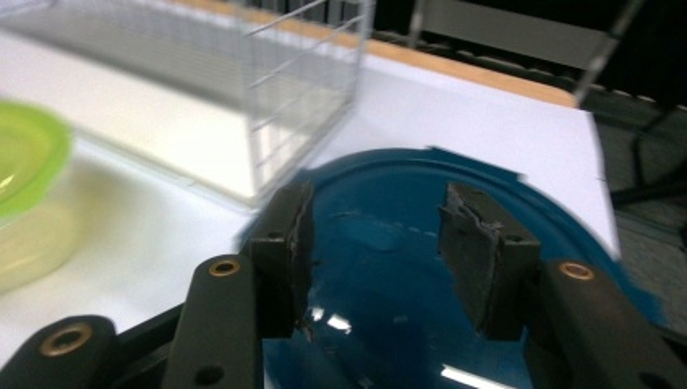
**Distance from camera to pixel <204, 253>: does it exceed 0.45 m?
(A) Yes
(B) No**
(B) No

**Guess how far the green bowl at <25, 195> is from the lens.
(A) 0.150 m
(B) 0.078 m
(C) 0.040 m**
(A) 0.150 m

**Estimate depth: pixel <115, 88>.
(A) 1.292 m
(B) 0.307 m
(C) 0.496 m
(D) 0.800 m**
(B) 0.307 m

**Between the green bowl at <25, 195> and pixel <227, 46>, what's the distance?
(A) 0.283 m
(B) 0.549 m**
(A) 0.283 m

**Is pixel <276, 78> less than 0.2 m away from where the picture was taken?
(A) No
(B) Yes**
(A) No

